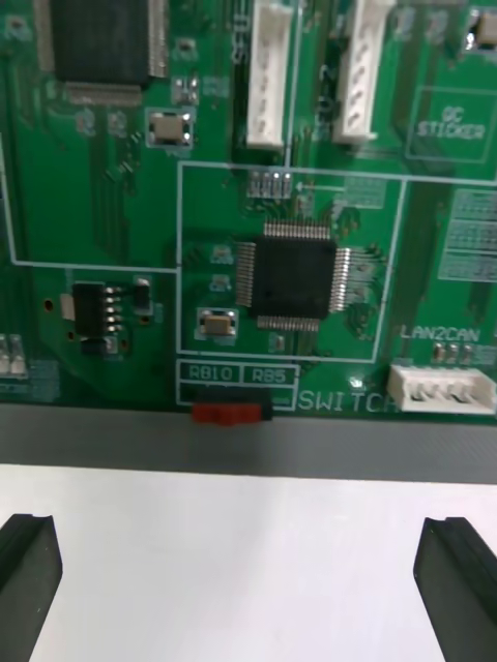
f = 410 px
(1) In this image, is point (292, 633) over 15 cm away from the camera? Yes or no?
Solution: yes
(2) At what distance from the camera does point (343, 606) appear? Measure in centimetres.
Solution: 25.7 cm
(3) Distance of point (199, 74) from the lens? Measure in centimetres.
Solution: 4.3 cm
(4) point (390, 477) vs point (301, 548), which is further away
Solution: point (301, 548)
